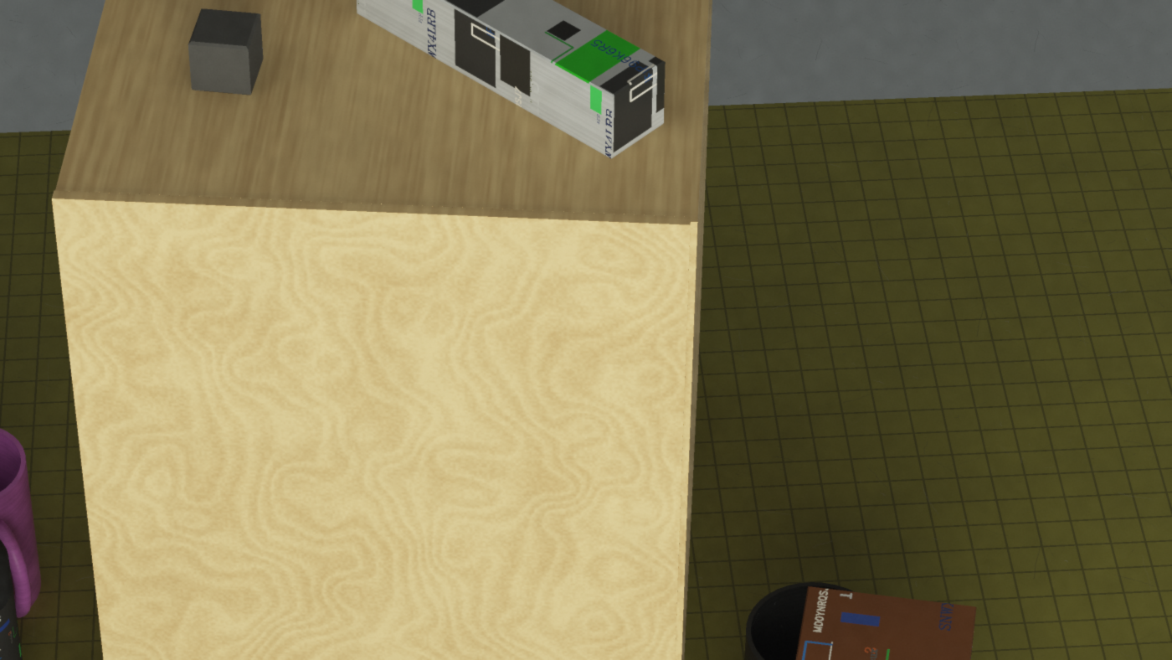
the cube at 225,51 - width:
0.04 m
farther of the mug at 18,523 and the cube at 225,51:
The mug
